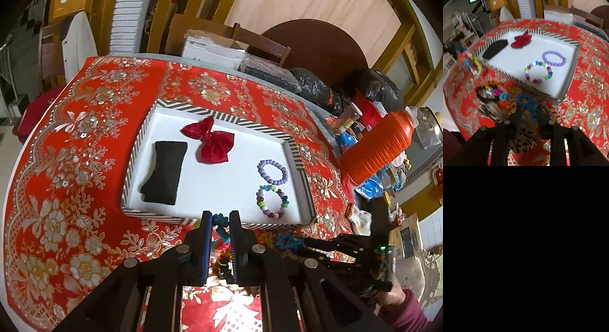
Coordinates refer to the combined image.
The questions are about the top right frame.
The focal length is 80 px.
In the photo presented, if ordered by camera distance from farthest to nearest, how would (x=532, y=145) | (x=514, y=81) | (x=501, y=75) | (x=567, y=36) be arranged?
(x=567, y=36)
(x=501, y=75)
(x=514, y=81)
(x=532, y=145)

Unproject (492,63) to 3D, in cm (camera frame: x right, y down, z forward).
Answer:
(-11.4, -6.8, 24.4)

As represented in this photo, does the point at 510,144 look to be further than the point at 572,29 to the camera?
No

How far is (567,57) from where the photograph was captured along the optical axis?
0.209m

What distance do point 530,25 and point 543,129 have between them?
0.518 m

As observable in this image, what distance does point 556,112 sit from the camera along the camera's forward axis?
143 mm

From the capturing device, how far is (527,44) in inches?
10.48

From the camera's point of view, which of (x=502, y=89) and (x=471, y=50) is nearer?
(x=502, y=89)

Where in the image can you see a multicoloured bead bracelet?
[538,71]

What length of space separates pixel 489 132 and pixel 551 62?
0.695ft

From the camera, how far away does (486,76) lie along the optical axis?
0.222m

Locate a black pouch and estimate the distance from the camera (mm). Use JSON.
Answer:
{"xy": [495, 49], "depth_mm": 254}

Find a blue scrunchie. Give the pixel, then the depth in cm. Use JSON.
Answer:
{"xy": [526, 100], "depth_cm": 16.2}

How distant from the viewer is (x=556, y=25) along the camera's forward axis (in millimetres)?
366

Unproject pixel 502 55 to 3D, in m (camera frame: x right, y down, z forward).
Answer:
(-0.081, -0.096, 0.255)

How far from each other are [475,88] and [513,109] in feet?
0.473

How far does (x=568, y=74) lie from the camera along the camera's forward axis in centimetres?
18.0

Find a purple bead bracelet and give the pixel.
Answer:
[554, 58]

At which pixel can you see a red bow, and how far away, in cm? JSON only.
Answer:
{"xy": [521, 40], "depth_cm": 25.3}

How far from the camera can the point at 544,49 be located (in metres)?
0.238

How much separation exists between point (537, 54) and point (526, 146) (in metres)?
0.235

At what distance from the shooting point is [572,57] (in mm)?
207

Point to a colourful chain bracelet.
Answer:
(470, 61)
